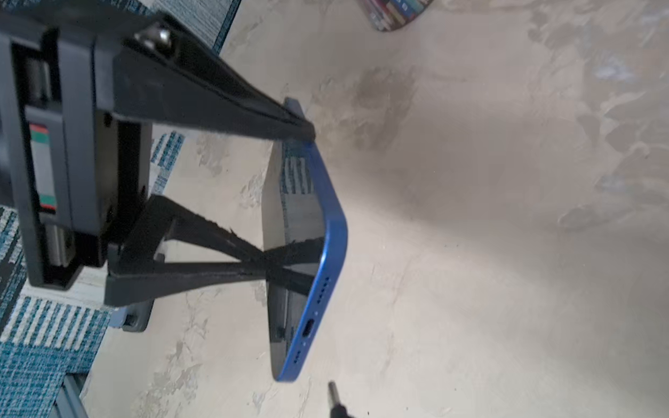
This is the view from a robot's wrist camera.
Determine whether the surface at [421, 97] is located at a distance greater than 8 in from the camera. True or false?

true

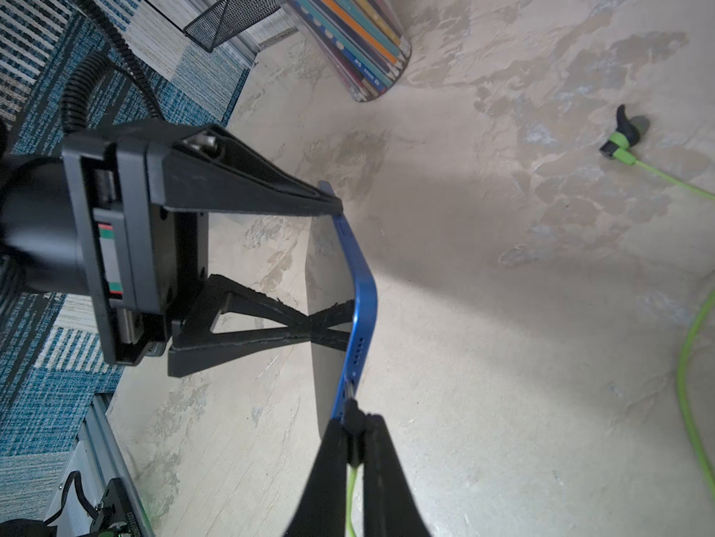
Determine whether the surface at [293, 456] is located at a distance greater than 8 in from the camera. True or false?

true

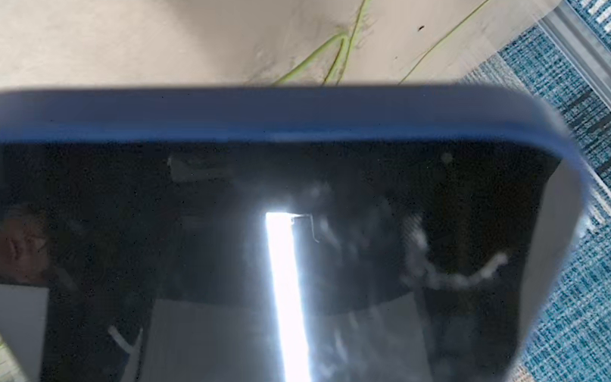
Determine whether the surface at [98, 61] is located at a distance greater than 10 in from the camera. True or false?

false

